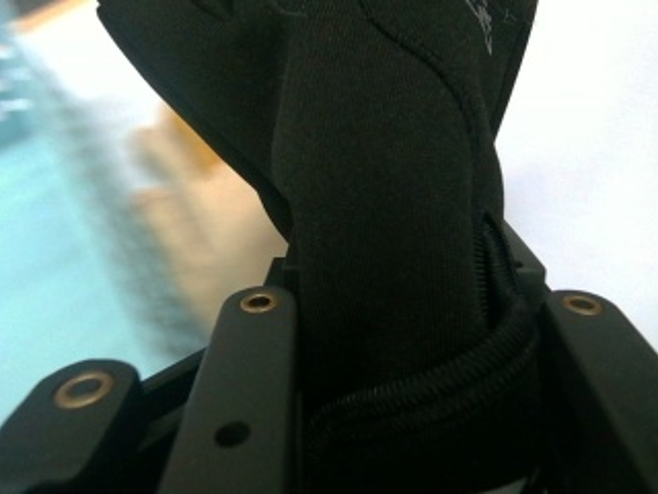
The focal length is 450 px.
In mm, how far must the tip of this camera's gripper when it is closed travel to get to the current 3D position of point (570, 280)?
161

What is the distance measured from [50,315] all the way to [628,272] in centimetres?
30.6

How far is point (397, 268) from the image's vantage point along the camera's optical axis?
2.99 inches

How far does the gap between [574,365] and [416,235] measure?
3.1 cm

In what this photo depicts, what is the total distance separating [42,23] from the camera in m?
0.320

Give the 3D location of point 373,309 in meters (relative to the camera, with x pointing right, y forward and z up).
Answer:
(0.008, 0.077, -0.011)

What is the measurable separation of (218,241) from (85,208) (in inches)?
3.18

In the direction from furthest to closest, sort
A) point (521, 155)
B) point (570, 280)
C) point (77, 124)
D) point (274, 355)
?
1. point (77, 124)
2. point (521, 155)
3. point (570, 280)
4. point (274, 355)

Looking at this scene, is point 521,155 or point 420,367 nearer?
point 420,367

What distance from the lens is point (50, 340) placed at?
0.239 m

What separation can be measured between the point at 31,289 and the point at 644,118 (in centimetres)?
36.4

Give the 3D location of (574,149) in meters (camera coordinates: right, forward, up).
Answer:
(0.146, 0.253, 0.058)

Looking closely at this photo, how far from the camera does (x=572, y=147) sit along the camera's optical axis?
25.4cm

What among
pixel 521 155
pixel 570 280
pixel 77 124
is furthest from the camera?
pixel 77 124

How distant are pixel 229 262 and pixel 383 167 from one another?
18.3 cm

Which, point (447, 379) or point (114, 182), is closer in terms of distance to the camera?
point (447, 379)

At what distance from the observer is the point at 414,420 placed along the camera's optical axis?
6.7 centimetres

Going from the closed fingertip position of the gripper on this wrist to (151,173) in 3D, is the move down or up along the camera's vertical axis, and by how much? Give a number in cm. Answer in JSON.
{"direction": "up", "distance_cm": 4.5}

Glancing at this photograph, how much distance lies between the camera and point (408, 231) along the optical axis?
75mm

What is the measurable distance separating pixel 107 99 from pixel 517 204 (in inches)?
10.25

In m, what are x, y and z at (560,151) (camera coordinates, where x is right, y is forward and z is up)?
(0.137, 0.253, 0.057)

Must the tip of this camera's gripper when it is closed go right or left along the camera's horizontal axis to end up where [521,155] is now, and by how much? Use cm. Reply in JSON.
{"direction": "right", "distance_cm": 9.4}

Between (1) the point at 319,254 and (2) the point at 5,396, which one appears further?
(2) the point at 5,396

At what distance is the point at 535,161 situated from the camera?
25.3 centimetres

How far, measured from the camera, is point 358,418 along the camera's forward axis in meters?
0.069

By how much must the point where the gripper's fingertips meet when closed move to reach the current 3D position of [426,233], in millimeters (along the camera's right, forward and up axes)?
(-3, -35, 4)

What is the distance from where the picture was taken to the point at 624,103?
0.260 meters
